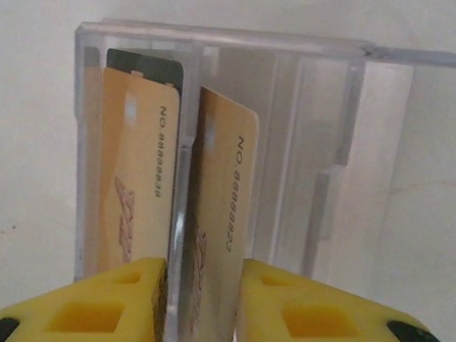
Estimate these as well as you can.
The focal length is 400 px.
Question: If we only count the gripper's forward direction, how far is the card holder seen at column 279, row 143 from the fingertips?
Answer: Still 2.1 in.

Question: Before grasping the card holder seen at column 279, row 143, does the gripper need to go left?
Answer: No.

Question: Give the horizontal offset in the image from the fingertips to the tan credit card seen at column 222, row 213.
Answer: Something like 0.2 in to the right.

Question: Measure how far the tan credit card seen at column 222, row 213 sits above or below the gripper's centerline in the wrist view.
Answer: Looks like 0.7 in up.

